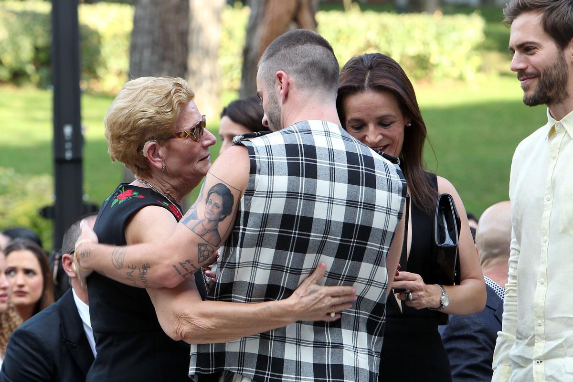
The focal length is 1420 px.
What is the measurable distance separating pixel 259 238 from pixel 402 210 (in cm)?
67

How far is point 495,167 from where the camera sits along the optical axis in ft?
97.3

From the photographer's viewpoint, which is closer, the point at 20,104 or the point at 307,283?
the point at 307,283

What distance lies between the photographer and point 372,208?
187 inches

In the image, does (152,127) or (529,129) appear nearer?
(152,127)

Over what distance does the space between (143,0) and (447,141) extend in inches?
573

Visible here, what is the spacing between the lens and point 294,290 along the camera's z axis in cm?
470

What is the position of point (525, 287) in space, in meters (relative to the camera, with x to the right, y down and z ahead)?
(0.99, 0.40, 5.88)

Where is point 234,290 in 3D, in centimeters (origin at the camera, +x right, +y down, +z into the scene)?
(-17, 33, 465)

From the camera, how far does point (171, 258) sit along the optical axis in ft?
14.9

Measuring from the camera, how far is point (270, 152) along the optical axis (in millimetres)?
4531

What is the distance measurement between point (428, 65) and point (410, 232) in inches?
1419

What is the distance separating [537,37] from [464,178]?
22775 mm

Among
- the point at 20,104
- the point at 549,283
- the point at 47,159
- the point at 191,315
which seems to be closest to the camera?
the point at 191,315

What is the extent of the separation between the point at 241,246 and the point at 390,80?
77.5 inches

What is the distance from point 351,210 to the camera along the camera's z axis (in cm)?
468

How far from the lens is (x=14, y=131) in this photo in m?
38.2

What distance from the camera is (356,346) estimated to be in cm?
489

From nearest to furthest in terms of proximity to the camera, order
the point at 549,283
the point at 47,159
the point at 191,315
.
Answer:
the point at 191,315 → the point at 549,283 → the point at 47,159

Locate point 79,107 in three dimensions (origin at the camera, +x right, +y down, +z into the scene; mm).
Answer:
(-1858, -750, 12742)

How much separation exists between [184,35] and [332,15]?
74.5 ft

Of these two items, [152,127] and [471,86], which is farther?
[471,86]

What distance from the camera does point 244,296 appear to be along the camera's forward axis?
4.65m
